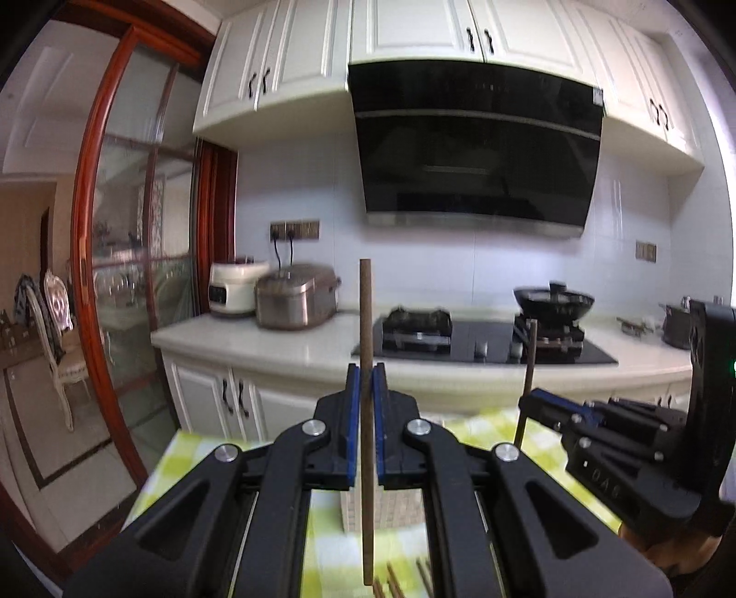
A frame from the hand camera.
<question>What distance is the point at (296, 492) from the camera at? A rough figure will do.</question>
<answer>2 inches</answer>
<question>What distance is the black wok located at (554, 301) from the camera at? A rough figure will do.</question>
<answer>28 inches</answer>
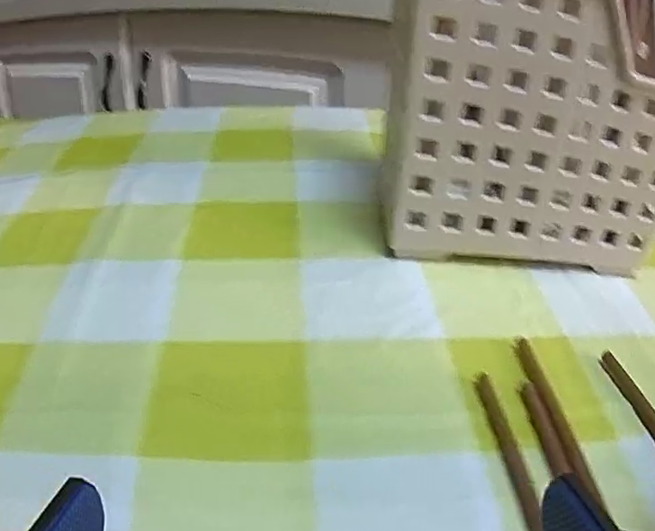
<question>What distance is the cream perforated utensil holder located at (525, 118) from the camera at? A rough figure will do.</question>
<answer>9 inches</answer>
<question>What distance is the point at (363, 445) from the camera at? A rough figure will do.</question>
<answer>7 inches</answer>
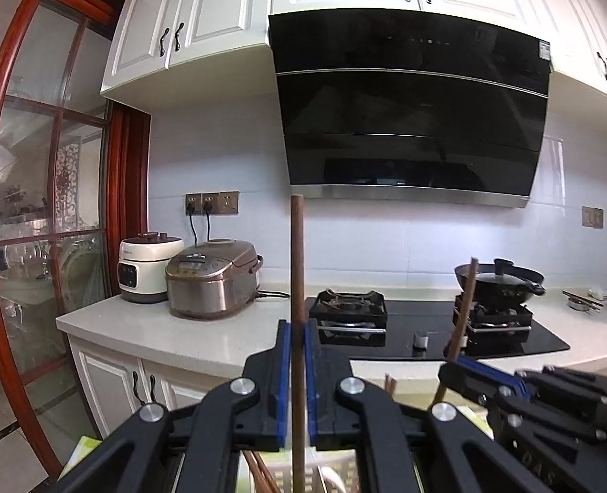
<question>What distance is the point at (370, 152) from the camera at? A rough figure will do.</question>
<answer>35 inches</answer>
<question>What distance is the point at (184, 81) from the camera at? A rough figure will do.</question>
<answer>36 inches</answer>
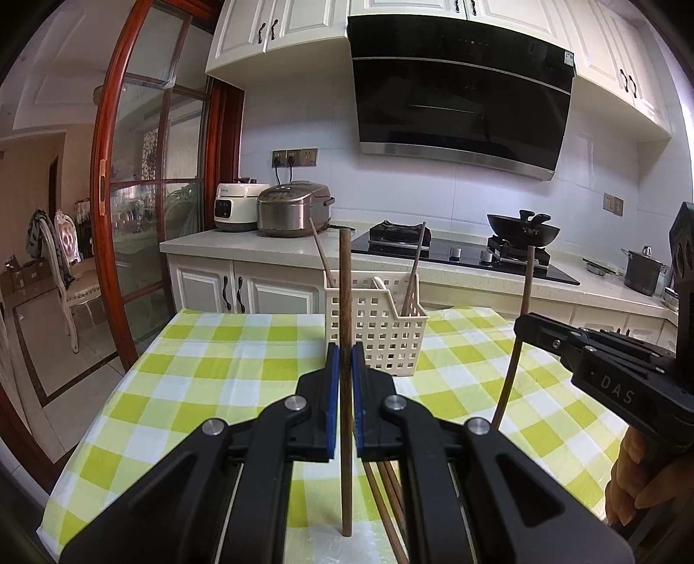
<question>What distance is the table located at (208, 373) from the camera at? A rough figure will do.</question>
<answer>14 inches</answer>
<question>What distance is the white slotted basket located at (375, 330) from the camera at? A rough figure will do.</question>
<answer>14 inches</answer>
